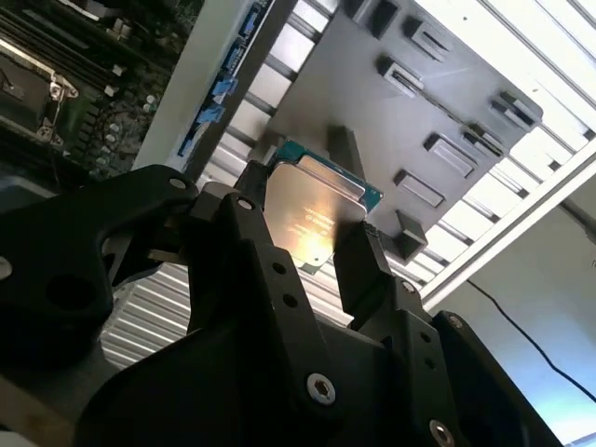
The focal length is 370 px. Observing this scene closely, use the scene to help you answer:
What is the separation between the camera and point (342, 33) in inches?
12.60

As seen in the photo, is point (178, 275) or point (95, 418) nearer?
point (95, 418)

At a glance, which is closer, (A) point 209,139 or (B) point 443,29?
(B) point 443,29

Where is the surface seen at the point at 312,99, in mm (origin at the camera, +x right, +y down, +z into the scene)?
(14, -118, 351)

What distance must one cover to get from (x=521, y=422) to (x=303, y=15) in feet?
1.079

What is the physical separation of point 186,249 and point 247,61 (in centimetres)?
26.6

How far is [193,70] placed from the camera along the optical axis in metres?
0.182

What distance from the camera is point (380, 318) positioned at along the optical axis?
10.7 cm

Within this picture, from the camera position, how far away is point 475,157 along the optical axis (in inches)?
14.69

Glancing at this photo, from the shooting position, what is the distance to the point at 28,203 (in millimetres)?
373

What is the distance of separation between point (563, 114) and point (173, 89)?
1.208ft

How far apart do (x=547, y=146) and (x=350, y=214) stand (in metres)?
0.338

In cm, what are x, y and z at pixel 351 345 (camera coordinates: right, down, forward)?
(1.3, 2.8, 8.5)

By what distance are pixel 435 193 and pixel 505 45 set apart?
0.488ft

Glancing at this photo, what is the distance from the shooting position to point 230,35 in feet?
0.572

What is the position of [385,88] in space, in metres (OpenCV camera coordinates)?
(0.082, -0.126, 0.343)

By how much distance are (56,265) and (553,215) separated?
724 mm

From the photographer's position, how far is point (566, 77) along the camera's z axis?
13.38 inches

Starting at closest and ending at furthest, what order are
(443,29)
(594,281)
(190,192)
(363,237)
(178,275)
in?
(190,192)
(363,237)
(443,29)
(178,275)
(594,281)

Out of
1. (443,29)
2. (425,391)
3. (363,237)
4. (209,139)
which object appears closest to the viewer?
(425,391)

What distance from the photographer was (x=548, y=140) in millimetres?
371

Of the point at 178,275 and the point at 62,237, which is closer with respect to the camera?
the point at 62,237

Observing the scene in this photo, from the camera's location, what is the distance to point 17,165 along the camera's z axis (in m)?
0.379
